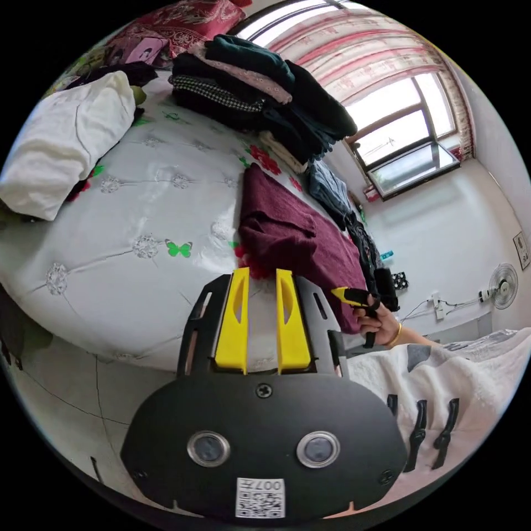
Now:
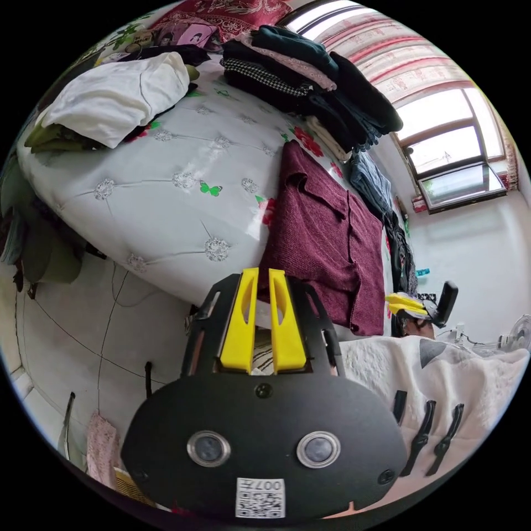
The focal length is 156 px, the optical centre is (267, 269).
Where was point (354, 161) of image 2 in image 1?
[310, 171]
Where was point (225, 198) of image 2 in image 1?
[199, 256]
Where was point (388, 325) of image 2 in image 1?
hidden
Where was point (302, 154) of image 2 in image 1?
[265, 178]
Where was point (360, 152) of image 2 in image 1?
[315, 162]
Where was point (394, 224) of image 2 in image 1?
[352, 220]
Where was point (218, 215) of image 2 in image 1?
[197, 281]
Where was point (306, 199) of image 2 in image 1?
[277, 229]
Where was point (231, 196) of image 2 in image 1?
[204, 250]
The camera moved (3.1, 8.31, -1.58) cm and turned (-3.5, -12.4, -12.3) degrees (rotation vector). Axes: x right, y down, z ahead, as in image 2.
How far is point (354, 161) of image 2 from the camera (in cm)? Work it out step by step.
Same point in image 1: (310, 171)
Lens distortion: too large to triangulate
Depth ≈ 64.0 cm
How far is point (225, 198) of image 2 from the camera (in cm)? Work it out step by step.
Same point in image 1: (199, 256)
Lens distortion: too large to triangulate
Depth ≈ 28.1 cm
